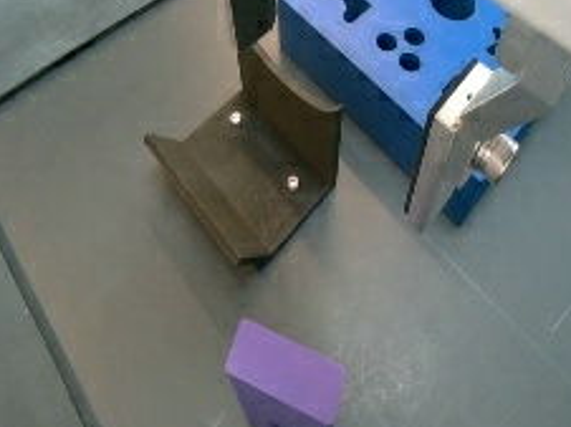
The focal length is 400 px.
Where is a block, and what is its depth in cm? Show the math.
Position in the image: (281, 385)
Opposite edges: (226, 364), (335, 417)
Apparent span = √((335 - 226)² + (417 - 364)²) = 121 px
True span ≈ 5.2 cm
Distance from the camera = focal length × true span / apparent span = 400 × 5.2 / 121 = 17.2 cm
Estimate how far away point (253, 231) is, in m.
0.314
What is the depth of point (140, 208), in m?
0.330
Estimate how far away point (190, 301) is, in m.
0.295
